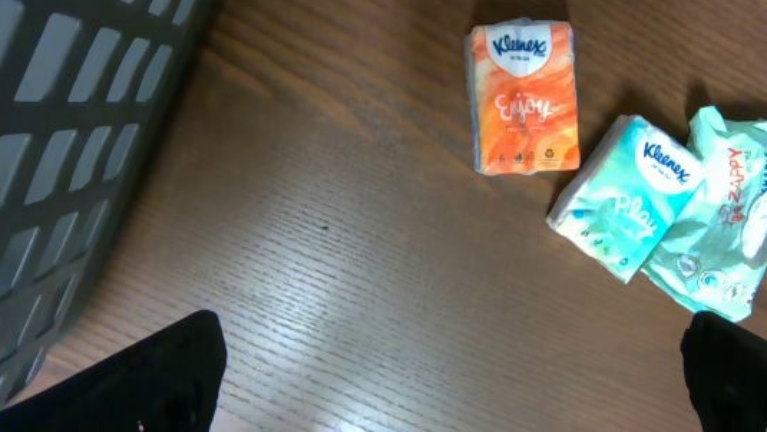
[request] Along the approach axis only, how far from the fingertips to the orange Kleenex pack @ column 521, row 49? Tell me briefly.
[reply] Close to 16.3 cm.
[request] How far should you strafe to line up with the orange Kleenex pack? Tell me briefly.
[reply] Roughly 3.6 cm right for the orange Kleenex pack.
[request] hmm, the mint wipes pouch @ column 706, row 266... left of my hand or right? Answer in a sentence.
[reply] That's right.
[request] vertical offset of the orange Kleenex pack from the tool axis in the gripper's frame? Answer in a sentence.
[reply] Moving 2.7 cm up aligns it.
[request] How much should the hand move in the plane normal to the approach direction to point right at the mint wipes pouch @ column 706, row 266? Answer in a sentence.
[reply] It's 13.8 cm right and 8.0 cm down in the gripper's frame.
